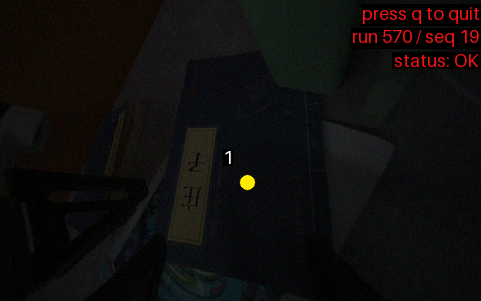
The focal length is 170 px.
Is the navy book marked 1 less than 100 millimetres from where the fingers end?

yes

